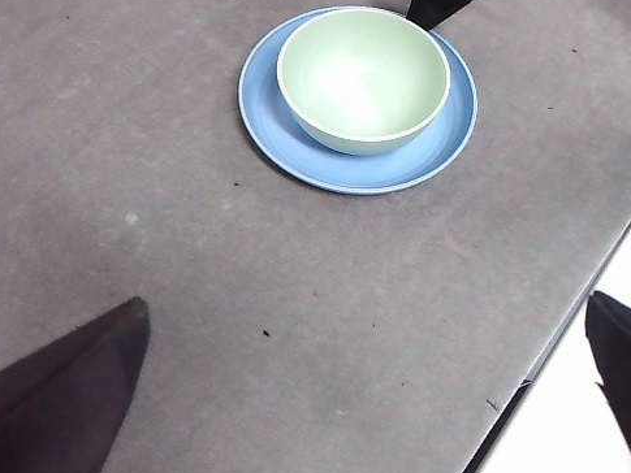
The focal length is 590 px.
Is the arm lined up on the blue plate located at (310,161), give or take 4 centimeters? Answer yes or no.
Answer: no
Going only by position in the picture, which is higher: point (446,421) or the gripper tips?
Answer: the gripper tips
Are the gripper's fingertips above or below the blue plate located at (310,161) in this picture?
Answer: below
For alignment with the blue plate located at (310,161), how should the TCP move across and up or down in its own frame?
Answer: left: 4.9 centimeters and down: 8.8 centimeters
